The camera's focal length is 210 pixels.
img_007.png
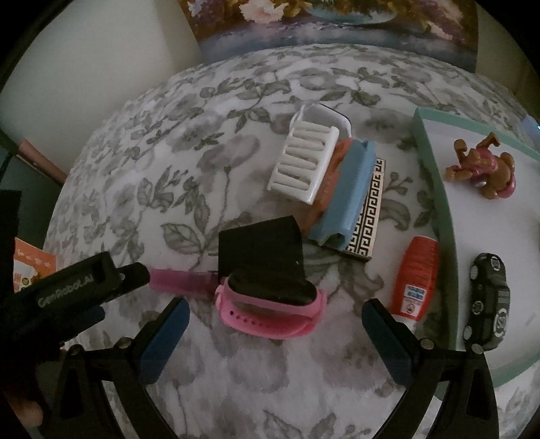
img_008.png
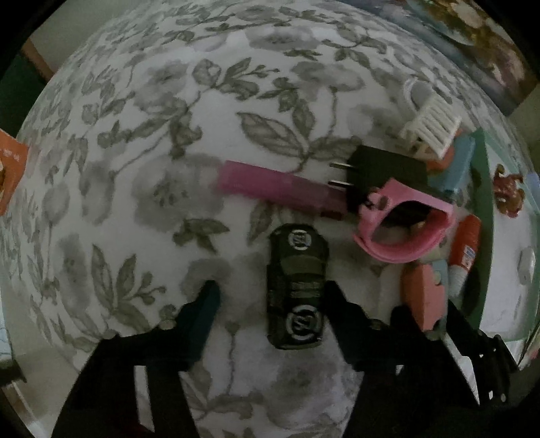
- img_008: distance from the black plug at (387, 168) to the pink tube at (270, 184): 2.8 in.
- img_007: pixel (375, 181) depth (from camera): 5.1 in.
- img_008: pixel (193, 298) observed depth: 4.7 in.
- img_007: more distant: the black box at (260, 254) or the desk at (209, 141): The desk.
